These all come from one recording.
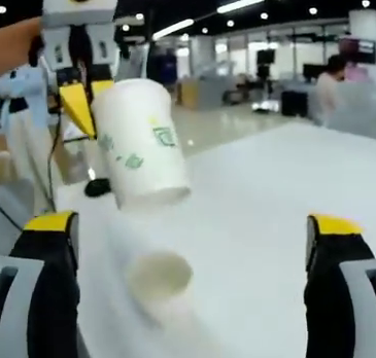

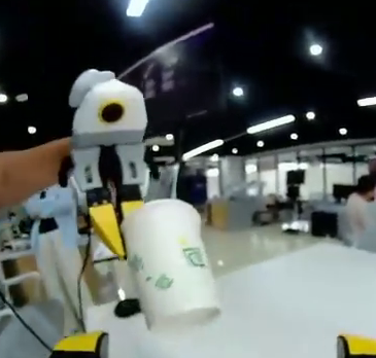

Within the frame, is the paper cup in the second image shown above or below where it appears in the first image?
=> Below.
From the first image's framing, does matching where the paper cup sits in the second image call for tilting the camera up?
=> Yes.
